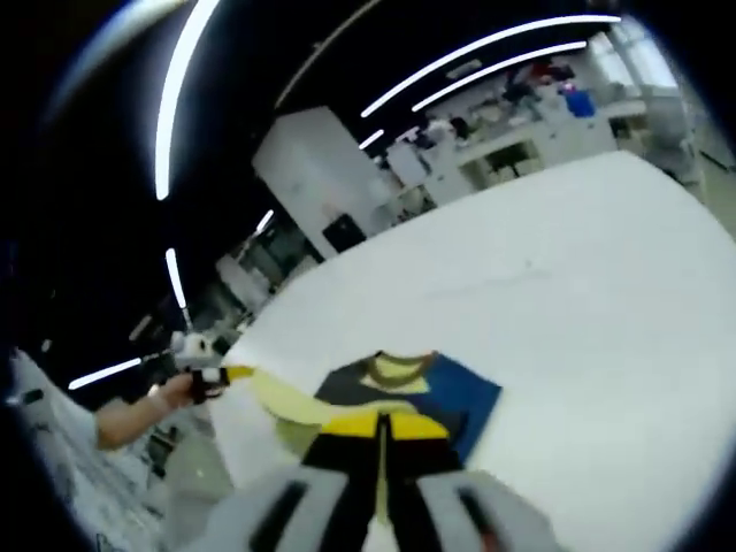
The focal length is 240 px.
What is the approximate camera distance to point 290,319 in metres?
1.080

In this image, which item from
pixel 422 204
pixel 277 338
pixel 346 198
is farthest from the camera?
pixel 422 204

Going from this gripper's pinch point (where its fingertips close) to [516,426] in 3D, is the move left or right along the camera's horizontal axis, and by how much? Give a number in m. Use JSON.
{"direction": "right", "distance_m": 0.135}

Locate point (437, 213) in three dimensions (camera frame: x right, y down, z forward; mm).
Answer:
(254, -372, 984)

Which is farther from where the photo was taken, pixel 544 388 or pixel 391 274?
pixel 391 274

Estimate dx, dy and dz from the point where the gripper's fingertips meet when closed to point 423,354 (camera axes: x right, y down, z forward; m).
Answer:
(0.061, 0.036, 0.254)

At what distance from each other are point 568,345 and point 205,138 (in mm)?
3749

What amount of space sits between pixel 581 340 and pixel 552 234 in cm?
28.3

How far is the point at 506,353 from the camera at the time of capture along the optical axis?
11.12 inches

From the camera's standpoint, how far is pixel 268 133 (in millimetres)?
2374

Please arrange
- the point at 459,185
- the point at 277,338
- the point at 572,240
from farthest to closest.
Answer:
the point at 459,185, the point at 277,338, the point at 572,240

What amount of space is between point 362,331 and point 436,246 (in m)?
0.344

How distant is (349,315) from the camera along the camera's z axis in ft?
2.272

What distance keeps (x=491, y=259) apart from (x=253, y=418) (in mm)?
722

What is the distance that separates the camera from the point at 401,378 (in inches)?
14.29

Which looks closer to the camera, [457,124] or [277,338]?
[277,338]

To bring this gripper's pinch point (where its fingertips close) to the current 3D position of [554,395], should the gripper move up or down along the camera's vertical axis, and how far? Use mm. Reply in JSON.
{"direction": "down", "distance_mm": 49}

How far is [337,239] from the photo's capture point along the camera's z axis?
2.817m

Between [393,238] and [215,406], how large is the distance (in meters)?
1.118

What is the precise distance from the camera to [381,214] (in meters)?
2.995

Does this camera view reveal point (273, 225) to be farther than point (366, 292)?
Yes

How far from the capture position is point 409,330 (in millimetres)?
459

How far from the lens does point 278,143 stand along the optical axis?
241.6cm

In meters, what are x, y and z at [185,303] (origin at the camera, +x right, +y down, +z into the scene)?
(-4.582, 0.102, 4.379)

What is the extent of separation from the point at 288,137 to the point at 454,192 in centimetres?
207.1

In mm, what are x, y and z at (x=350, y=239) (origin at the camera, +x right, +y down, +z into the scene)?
(-339, -691, 2762)

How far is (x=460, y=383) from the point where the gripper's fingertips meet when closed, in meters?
0.191
